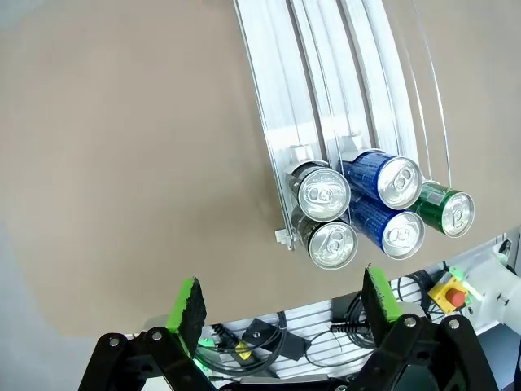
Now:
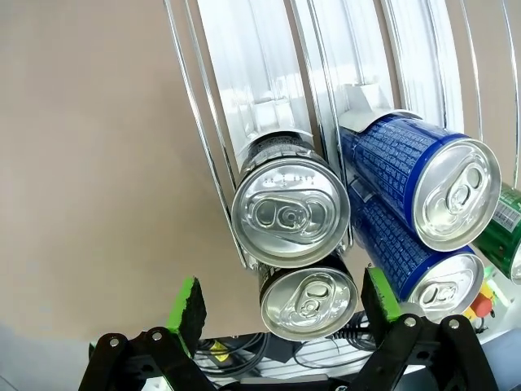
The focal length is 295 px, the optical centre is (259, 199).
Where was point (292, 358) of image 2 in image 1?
[304, 357]
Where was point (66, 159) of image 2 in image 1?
[156, 179]
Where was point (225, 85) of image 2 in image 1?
[273, 136]
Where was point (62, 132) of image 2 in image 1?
[155, 159]
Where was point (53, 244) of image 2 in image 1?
[131, 244]
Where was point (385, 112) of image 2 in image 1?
[365, 150]
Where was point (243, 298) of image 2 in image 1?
[277, 280]
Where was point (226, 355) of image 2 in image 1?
[249, 353]
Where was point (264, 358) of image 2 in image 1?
[279, 357]
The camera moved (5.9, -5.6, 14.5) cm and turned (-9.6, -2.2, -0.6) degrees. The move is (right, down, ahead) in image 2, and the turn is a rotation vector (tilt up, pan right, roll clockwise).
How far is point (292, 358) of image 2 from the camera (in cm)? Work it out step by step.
In image 1: (304, 357)
Lens distortion: too large to triangulate
Estimated depth ≈ 54.9 cm
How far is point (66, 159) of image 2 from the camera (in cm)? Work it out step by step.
In image 1: (156, 179)
Lens distortion: too large to triangulate
Estimated depth ≈ 24.1 cm
